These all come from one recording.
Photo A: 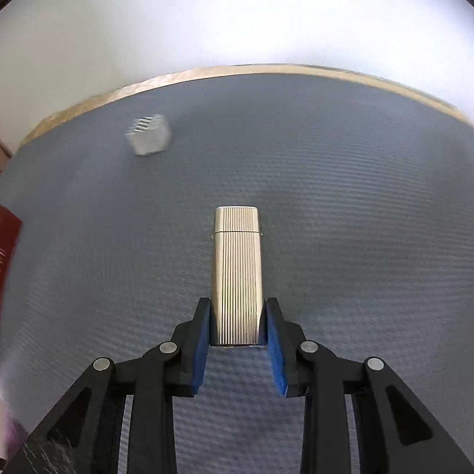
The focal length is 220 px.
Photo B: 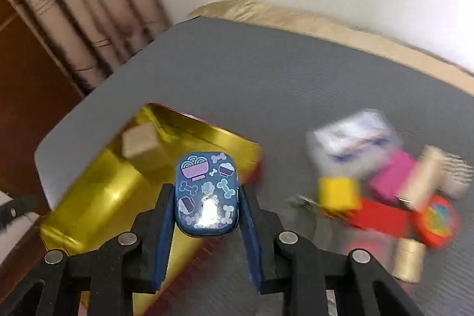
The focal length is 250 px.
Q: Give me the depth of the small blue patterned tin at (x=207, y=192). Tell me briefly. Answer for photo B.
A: Roughly 110 millimetres.
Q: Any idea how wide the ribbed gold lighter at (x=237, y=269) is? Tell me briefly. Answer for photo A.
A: About 28 millimetres across.
